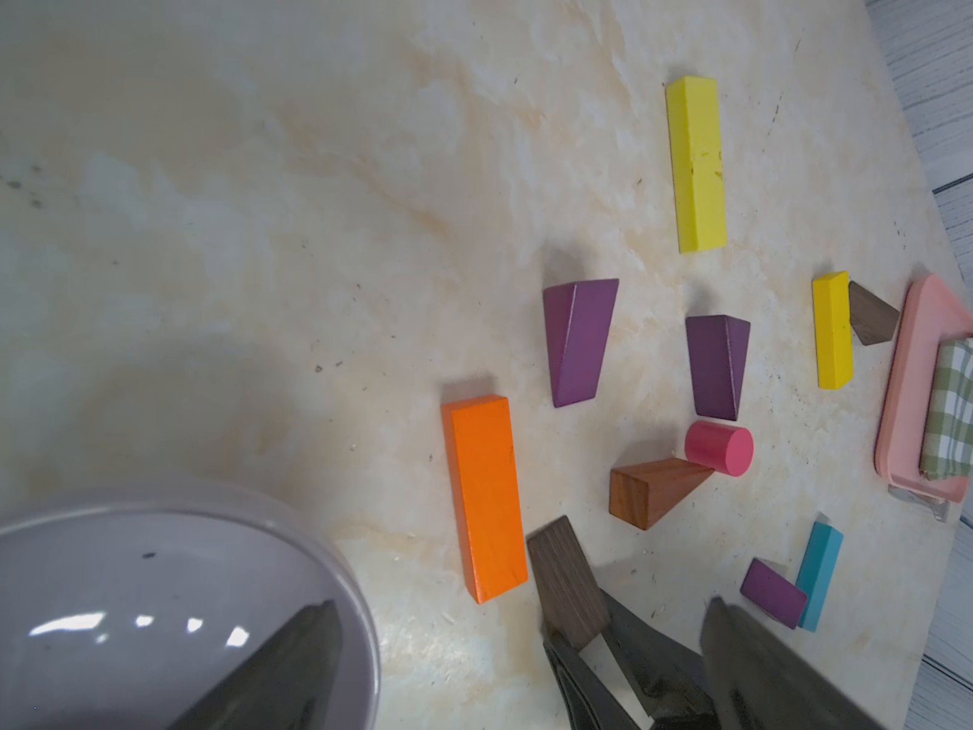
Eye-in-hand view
What's the sideways correction so the jaws line up with the orange bar at (484, 500) (centimetres)?
It comes to 1.2 centimeters to the left.
How far does the hand need to go straight ahead to be even with the orange bar at (484, 500) (centimetres)?
That'd be 8.5 centimeters.
